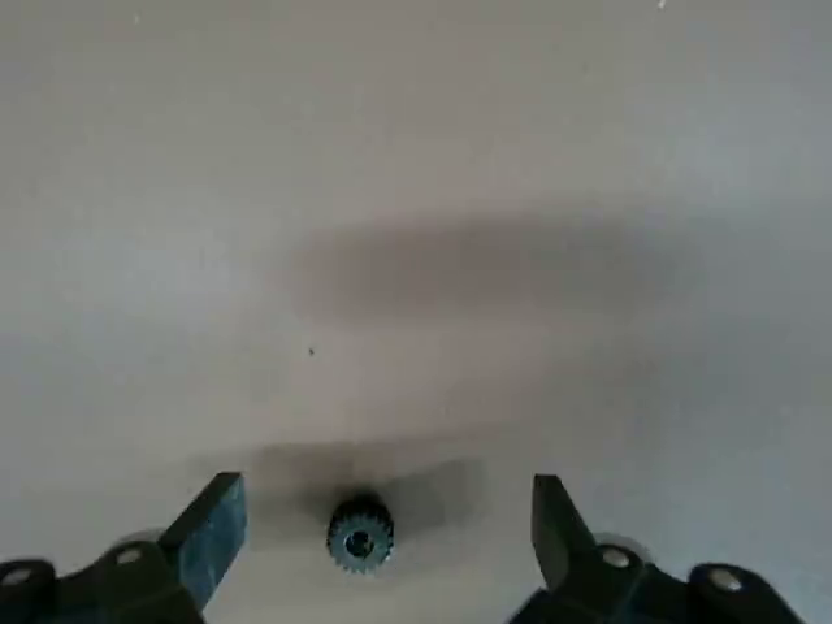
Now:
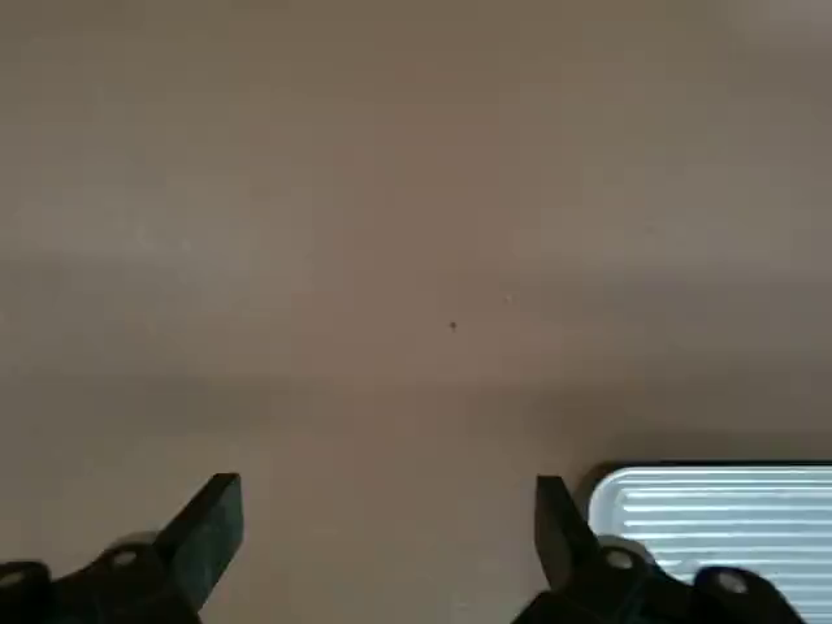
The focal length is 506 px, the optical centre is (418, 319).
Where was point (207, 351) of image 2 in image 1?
[715, 204]
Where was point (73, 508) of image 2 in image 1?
[494, 560]
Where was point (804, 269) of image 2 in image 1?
out of view
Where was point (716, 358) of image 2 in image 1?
out of view
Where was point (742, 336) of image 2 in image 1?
out of view
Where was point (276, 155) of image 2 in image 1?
out of view
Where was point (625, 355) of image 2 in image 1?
out of view
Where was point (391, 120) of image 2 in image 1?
out of view
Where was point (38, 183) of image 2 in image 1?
out of view
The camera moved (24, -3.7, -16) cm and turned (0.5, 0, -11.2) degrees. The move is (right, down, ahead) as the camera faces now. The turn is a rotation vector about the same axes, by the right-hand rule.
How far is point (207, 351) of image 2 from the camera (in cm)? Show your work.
In image 1: (715, 204)
Lens distortion: small
Without the rotation = (715, 204) rotated by (-0.5, 0, 11.2) degrees = (731, 268)
Disparity in x = 731 − 207 = 524 px
Pixels from centre = 731 − 418 = 313 px
Depth = (focal length × move right − pixels from centre × move ahead) / disparity = (506 × 24 − 313 × (-16)) / 524 = (12144 − (-5008)) / 524 = 17152 / 524 = 32.7 cm
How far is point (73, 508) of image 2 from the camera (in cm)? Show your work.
In image 1: (494, 560)
Lens distortion: small
Without the rotation = (494, 560) rotated by (-0.5, 0, 11.2) degrees = (445, 576)
Disparity in x = 445 − 73 = 372 px
Pixels from centre = 445 − 418 = 27 px
Depth = (focal length × move right − pixels from centre × move ahead) / disparity = (506 × 24 − 27 × (-16)) / 372 = (12144 − (-432)) / 372 = 12576 / 372 = 33.8 cm
